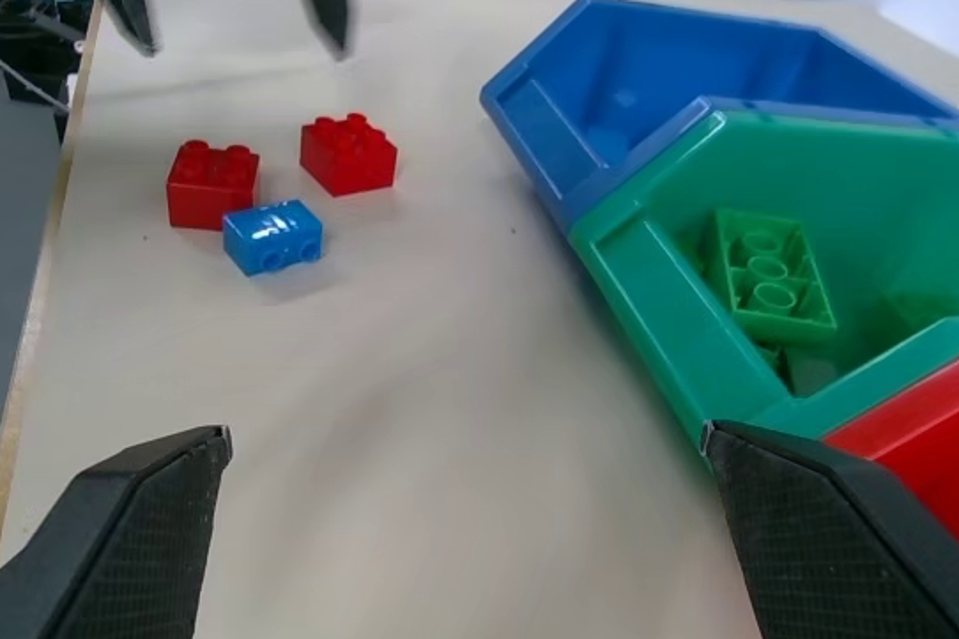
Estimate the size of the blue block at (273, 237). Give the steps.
Physical size ≈ 3.7 cm
Edge pixels: (225, 248), (320, 228)
Apparent size = √((320 − 225)² + (248 − 228)²) = 97 px
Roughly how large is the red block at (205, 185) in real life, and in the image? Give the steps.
Physical size ≈ 3.1 cm
Edge pixels: (169, 181), (255, 191)
Apparent size = √((255 − 169)² + (191 − 181)²) = 87 px
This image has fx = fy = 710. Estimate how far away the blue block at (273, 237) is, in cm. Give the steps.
Depth = focal length × physical size / apparent size = 710 × 3.7 / 97 = 27.1 cm
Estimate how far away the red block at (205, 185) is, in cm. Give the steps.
Depth = focal length × physical size / apparent size = 710 × 3.1 / 87 = 25.3 cm
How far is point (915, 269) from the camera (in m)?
0.298
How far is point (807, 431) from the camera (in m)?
0.184
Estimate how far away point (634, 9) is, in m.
0.326
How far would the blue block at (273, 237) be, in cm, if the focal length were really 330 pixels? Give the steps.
Depth = focal length × physical size / apparent size = 330 × 3.7 / 97 = 12.6 cm
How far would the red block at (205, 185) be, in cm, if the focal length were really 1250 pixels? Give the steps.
Depth = focal length × physical size / apparent size = 1250 × 3.1 / 87 = 44.5 cm
